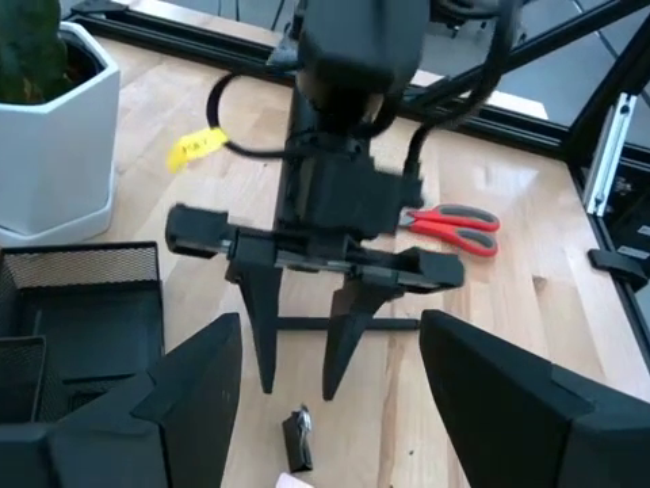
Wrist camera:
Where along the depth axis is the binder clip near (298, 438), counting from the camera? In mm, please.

280 mm

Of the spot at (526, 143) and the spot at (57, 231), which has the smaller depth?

the spot at (57, 231)

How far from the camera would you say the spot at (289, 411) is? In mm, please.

301 mm

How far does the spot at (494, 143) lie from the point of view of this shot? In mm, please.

636 mm

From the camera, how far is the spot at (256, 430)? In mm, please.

286 mm

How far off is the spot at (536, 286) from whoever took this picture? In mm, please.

447 mm

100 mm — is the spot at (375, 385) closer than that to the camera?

nope

